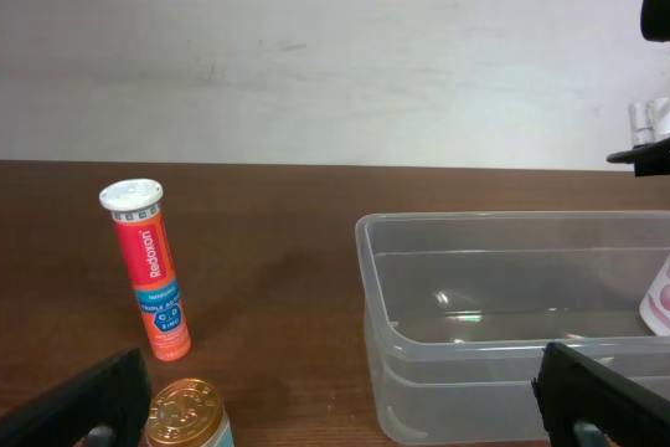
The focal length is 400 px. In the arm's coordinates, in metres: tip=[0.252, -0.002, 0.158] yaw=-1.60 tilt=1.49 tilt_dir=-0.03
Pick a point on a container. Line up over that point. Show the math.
Container: at (129, 198)
Where the gripper would land: below the image
Offset right in the image ≈ -0.127 m
Offset up in the image ≈ 0.145 m
Image right, in the arm's axes = (cos(yaw), sin(yaw)) = (cos(-1.60), sin(-1.60)) = (-0.029, -1.000)
Image up, in the arm's axes = (-sin(yaw), cos(yaw)) = (1.000, -0.029)
Move = offset right × image right + offset up × image up = -0.127 × (-0.029, -1.000) + 0.145 × (1.000, -0.029) = (0.149, 0.123) m
Goal = tip + move = (0.252, -0.002) + (0.149, 0.123) = (0.401, 0.121) m
Length of the move = √(0.149² + 0.123²) = 0.193 m
Lined up before moving (within 0.02 m)? 0.193 ≥ 0.02, so no
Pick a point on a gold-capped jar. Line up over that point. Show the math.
Gold-capped jar: at (187, 420)
Where the gripper would land: below the image
Offset right in the image ≈ -0.077 m
Offset up in the image ≈ 0.061 m
Image right, in the arm's axes = (cos(yaw), sin(yaw)) = (cos(-1.60), sin(-1.60)) = (-0.029, -1.000)
Image up, in the arm's axes = (-sin(yaw), cos(yaw)) = (1.000, -0.029)
Move = offset right × image right + offset up × image up = -0.077 × (-0.029, -1.000) + 0.061 × (1.000, -0.029) = (0.063, 0.075) m
Goal = tip + move = (0.252, -0.002) + (0.063, 0.075) = (0.315, 0.073) m
Length of the move = √(0.063² + 0.075²) = 0.098 m
Lined up before moving (within 0.02 m)? 0.098 ≥ 0.02, so no
